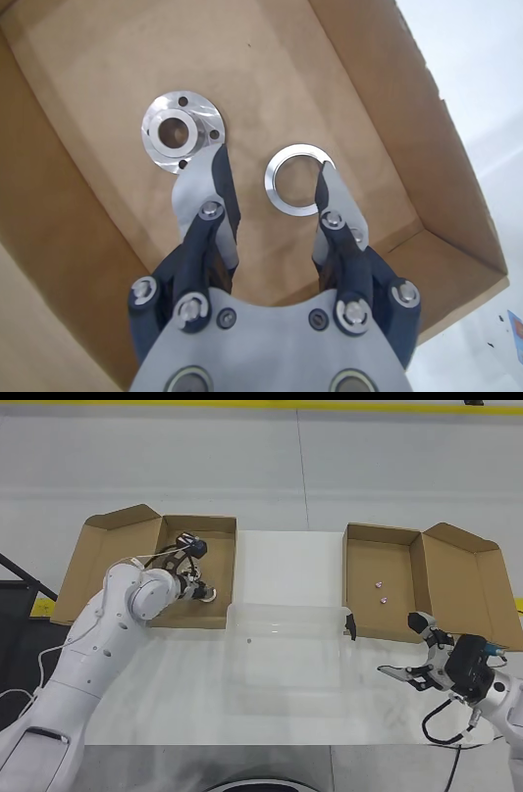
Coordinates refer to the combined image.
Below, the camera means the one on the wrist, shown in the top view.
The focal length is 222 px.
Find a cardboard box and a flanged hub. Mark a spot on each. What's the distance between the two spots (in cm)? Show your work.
Cardboard box: at (155, 36), depth ~ 14.8 cm
Flanged hub: at (201, 115), depth ~ 15.2 cm
Gap across the image ~ 6.3 cm
Depth gap = 15.2 - 14.8 = 0.4 cm
Total distance = sqrt(gap across the image**2 + depth gap**2) = sqrt(6.3**2 + 0.4**2) = 6.3 cm
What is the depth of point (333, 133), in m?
0.16
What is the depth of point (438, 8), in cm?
15.6
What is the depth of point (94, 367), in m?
0.10
